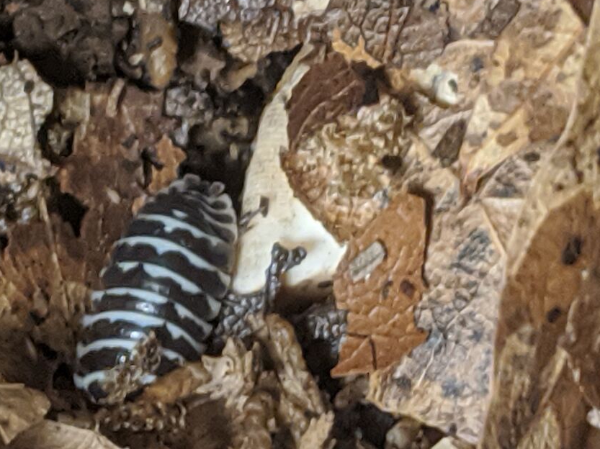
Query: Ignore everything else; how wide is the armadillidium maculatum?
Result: Roughly 7 millimeters.
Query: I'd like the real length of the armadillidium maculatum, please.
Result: Maybe 15 millimeters.
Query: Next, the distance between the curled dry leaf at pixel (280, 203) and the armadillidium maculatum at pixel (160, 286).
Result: They're about 9 millimeters apart.
